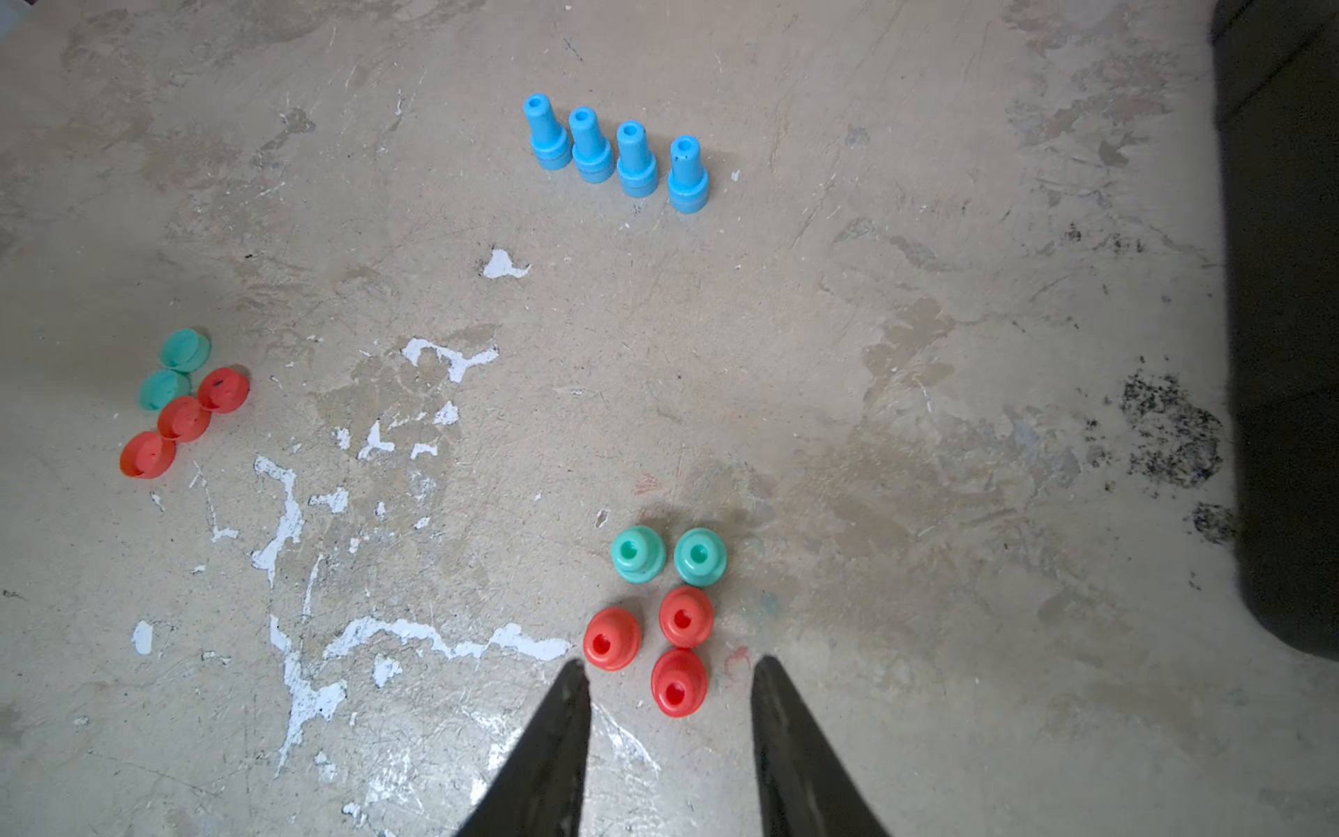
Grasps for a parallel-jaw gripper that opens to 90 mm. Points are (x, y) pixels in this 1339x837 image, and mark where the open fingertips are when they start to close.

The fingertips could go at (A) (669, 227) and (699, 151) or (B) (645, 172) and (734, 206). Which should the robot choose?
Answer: A

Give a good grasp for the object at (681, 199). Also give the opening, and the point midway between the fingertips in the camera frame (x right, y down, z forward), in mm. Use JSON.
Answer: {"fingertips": [[653, 193], [724, 187]], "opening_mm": 45, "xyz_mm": [14, -135, 302]}

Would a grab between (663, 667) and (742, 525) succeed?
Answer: Yes

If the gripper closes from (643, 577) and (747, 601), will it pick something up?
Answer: No

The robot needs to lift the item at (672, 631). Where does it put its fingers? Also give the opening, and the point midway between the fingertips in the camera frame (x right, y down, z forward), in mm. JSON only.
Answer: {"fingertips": [[677, 693], [710, 492]], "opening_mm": 88, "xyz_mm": [14, 78, 230]}

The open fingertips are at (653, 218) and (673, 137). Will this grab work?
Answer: No

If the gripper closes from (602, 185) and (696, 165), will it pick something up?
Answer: No

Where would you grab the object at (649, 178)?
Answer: [[610, 168], [666, 170]]

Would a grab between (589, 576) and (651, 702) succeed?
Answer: Yes

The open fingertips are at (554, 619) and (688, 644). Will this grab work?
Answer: No

